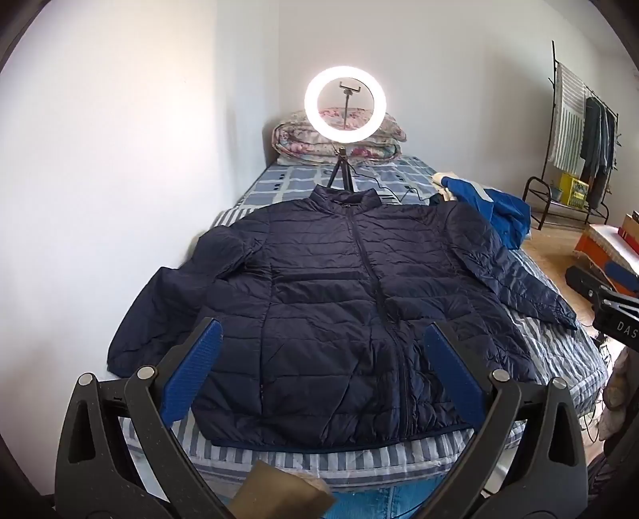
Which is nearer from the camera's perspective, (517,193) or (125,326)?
(125,326)

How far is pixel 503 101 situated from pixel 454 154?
0.717 meters

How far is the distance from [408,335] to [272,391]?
21.6cm

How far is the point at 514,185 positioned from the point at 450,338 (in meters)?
2.459

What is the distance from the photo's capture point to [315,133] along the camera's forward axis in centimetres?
120.5

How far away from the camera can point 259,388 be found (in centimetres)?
27.4

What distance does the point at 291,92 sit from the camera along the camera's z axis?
1431mm

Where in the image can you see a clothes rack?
(579,140)

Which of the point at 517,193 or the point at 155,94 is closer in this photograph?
the point at 155,94

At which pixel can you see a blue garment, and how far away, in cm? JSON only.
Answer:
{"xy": [491, 212], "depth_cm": 58.2}

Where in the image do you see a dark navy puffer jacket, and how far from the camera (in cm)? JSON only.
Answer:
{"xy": [340, 288], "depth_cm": 45.2}

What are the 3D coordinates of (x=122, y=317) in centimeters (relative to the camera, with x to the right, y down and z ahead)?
(-34.4, 11.2, 31.5)

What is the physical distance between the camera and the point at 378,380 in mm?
288

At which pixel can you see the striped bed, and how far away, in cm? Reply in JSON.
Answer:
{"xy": [360, 459], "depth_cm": 21.8}

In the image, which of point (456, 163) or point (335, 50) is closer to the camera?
point (335, 50)

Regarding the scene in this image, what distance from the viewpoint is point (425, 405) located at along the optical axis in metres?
0.255

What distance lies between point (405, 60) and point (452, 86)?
41.0 cm

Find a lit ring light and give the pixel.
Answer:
(346,105)

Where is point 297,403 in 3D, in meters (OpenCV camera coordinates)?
(-0.029, 0.185, 0.262)

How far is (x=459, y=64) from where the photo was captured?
48.01 inches

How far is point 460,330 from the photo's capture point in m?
0.363

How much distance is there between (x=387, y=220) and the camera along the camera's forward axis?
2.268 ft
